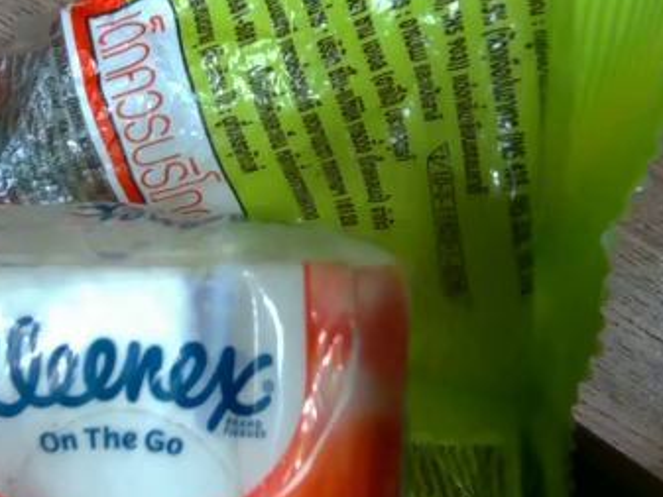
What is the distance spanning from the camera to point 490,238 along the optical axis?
108 mm

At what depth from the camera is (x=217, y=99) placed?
0.10 metres

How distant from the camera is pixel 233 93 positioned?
0.10 metres

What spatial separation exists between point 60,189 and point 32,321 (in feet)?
0.17

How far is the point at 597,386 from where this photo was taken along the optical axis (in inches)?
5.94

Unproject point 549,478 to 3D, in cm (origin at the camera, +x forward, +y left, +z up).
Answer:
(8.6, -2.8, -2.9)

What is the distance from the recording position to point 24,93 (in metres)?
0.10

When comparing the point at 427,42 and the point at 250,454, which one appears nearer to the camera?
the point at 250,454

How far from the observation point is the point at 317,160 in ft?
0.34

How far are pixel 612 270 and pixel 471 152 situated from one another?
0.05 m

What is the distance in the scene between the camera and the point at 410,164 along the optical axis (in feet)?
0.34

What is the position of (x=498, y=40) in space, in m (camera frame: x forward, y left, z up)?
(0.099, -0.025, 0.032)

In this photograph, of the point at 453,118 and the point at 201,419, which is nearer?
the point at 201,419

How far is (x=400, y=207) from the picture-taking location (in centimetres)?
10.6

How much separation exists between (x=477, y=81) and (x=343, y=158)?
0.02 metres

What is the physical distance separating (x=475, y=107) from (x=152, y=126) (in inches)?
2.03

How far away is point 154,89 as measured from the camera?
100mm

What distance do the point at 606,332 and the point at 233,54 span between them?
0.330ft

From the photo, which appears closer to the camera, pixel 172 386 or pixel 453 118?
pixel 172 386

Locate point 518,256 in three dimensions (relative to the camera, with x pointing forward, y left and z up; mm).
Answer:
(110, -31, -1)

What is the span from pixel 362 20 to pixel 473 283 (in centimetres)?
4.7
